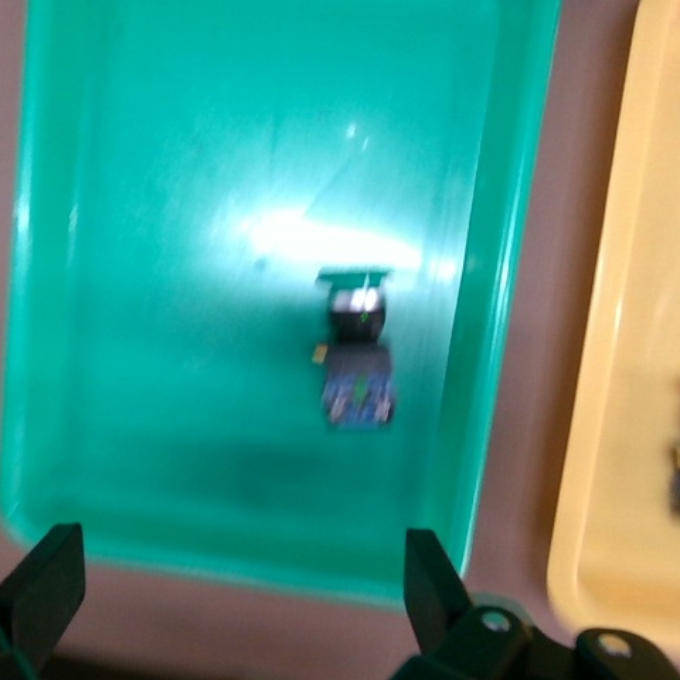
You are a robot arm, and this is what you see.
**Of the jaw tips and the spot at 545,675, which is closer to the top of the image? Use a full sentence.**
The jaw tips are closer to the top edge than the spot at 545,675.

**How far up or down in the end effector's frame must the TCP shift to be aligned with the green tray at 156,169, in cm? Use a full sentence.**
In the end effector's frame, the vertical correction needed to align with the green tray at 156,169 is 13.6 cm up.

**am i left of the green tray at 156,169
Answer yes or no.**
No

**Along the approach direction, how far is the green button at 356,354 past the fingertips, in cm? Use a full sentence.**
Moving straight along its axis, the tool tip reaches the level of the green button at 356,354 after 10.8 cm.

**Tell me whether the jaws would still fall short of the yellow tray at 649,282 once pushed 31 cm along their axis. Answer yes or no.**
No

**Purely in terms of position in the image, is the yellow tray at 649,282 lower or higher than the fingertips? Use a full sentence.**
In the image, the yellow tray at 649,282 appears higher than the fingertips.

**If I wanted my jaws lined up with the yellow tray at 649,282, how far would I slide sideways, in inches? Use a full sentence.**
To line the gripper up with the yellow tray at 649,282, it needs to move 7.9 in to the right.

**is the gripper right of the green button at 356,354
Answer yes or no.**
No

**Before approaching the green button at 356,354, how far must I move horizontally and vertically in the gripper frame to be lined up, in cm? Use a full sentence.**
To line the gripper up with the green button at 356,354 in its own frame, it should move 4.6 cm to the right and 4.1 cm up.

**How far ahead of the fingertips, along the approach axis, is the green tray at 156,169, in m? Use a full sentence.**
Measured along the approach axis, the fingertips are short of the green tray at 156,169 by 0.146 m.

